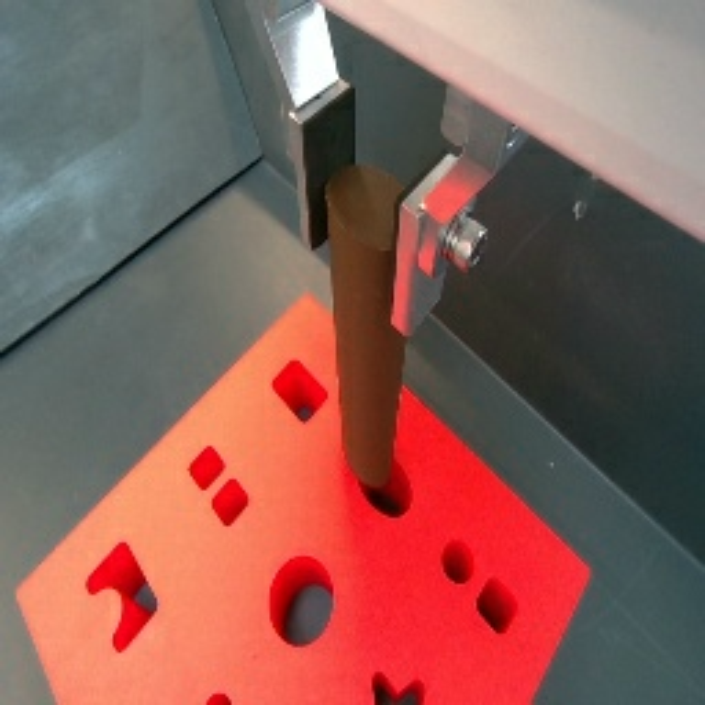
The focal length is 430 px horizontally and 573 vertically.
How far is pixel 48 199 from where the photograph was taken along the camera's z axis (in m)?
0.394

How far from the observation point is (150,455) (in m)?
0.276

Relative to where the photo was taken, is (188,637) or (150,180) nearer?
(188,637)

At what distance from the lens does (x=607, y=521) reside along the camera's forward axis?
29.2cm

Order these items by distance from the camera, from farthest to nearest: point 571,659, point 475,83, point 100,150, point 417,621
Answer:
1. point 100,150
2. point 571,659
3. point 417,621
4. point 475,83

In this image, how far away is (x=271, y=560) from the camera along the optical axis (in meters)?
0.243

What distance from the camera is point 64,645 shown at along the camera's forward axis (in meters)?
0.228

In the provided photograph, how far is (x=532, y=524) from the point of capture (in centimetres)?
24.5

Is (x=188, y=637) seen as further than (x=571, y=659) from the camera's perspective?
No

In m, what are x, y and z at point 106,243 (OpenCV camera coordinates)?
(-0.231, -0.079, 0.414)

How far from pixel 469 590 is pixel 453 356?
0.160 meters

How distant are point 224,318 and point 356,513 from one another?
200 millimetres

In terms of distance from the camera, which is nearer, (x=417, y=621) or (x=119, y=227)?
(x=417, y=621)

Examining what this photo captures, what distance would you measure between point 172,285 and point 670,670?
433mm

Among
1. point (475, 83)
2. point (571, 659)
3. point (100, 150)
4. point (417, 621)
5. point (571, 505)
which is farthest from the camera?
point (100, 150)

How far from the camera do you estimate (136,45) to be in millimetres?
431

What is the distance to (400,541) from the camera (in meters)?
0.245

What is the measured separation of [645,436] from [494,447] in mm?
95

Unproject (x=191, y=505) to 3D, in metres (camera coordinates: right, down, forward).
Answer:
(-0.093, 0.070, 0.259)

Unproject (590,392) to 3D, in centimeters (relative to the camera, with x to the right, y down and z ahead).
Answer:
(16.9, 2.1, 29.3)

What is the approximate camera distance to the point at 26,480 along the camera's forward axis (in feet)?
1.066

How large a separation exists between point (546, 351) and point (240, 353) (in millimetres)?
242

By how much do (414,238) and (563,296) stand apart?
20.8 centimetres
